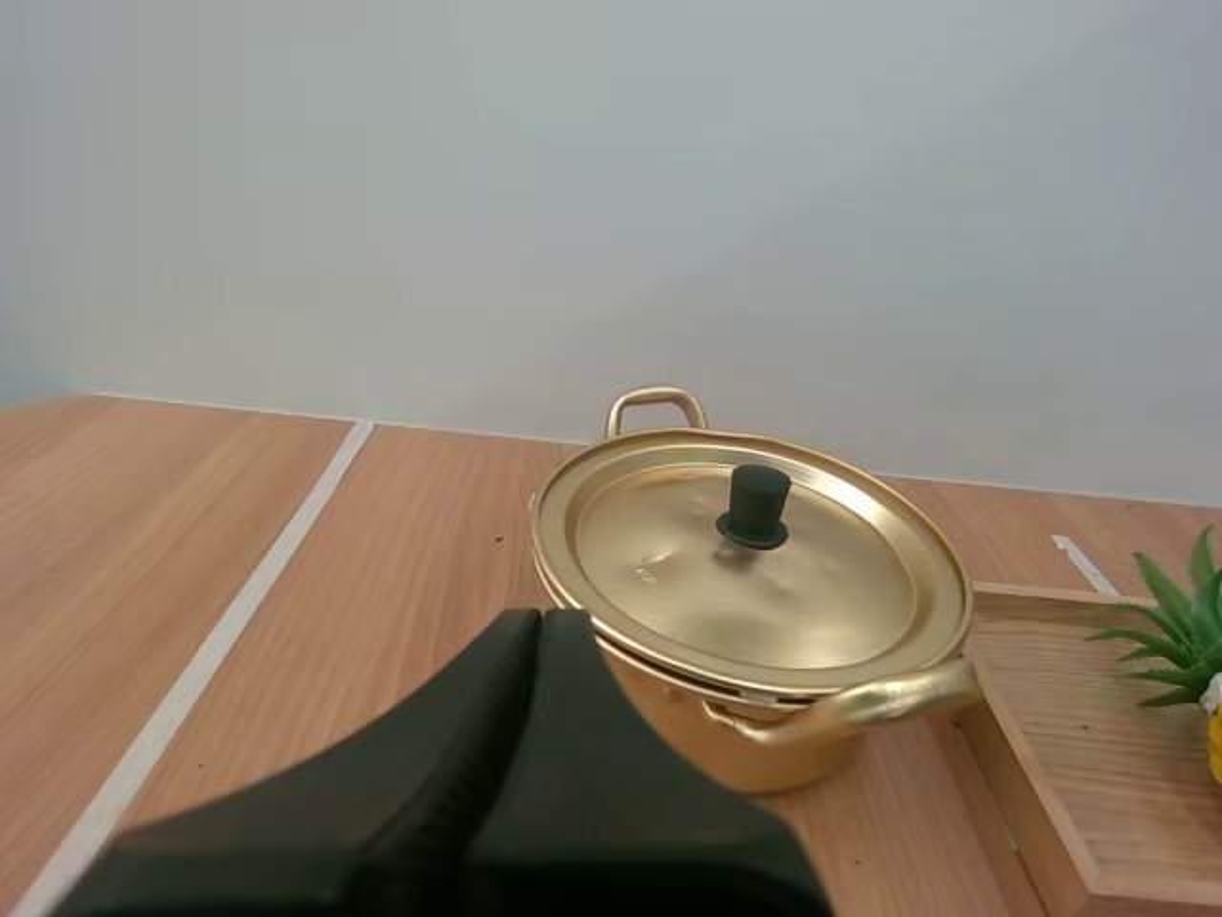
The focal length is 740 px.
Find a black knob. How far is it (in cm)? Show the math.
Position in the image: (755, 505)
Endpoints: (750, 549), (757, 465)
Span in pixels = √((757 − 750)² + (549 − 465)²) = 84 px
Physical span ≈ 3.2 cm
Depth = focal length × physical span / span in pixels = 740 × 3.2 / 84 = 28.2 cm
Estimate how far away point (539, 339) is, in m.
0.464
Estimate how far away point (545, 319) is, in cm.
45.7
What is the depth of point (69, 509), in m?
0.378
